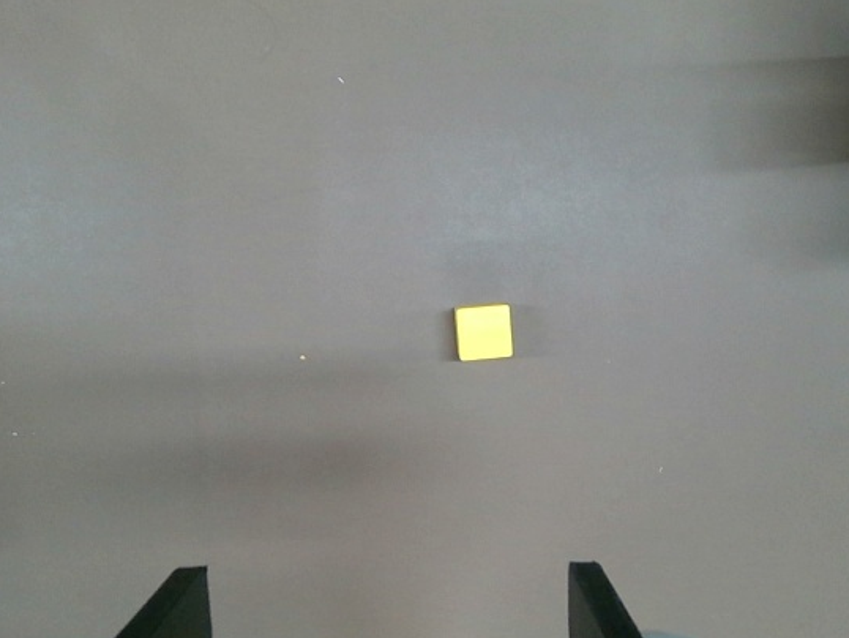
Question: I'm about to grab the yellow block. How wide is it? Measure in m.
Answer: 0.052m.

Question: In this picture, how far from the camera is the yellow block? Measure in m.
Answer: 0.578m.

